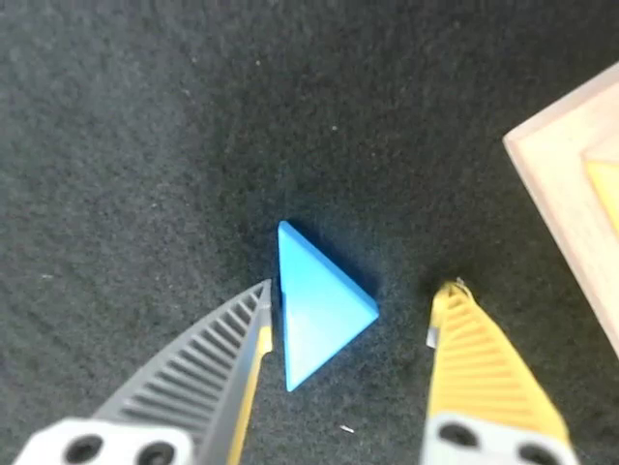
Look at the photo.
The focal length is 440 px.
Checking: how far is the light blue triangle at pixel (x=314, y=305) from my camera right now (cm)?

Its depth is about 11.0 cm.

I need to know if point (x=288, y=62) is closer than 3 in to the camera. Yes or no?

No.

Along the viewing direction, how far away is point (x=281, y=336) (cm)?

Looks like 12.3 cm.

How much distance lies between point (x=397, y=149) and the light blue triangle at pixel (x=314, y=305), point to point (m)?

Roughly 0.043 m in a straight line.

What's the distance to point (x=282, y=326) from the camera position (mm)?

Its depth is about 121 mm.

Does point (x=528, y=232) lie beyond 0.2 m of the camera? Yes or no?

No.

